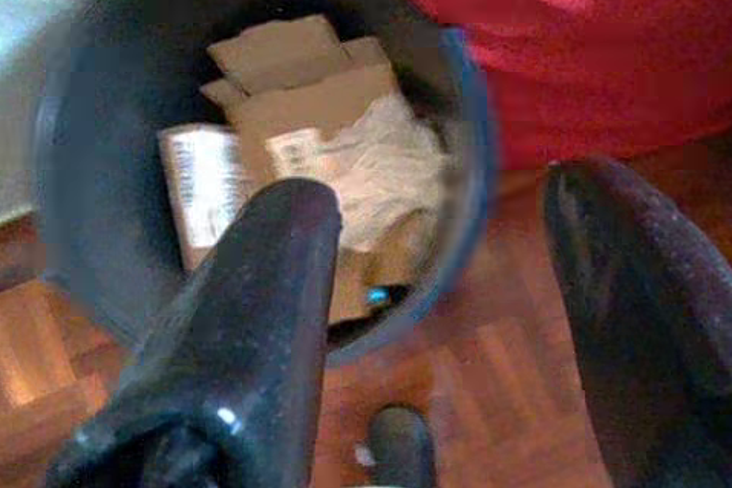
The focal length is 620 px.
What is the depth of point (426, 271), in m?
0.47
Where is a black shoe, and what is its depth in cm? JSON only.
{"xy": [398, 435], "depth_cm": 59.9}
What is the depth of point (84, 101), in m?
0.44
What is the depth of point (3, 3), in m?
0.37
